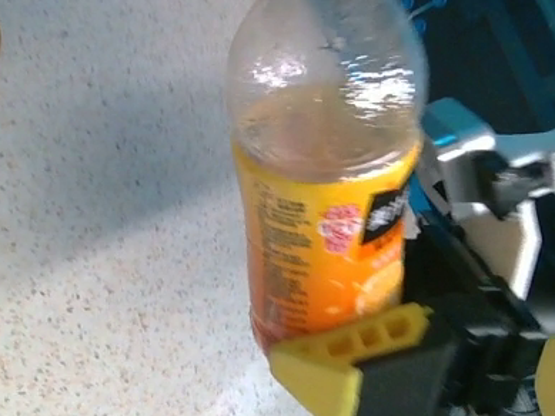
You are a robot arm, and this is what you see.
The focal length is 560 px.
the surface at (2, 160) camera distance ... 348 mm.
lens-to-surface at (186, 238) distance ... 442 mm.
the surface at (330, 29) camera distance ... 154 mm.
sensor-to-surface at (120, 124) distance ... 426 mm.
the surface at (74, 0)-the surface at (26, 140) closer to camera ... The surface at (26, 140).
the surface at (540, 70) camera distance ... 656 mm.
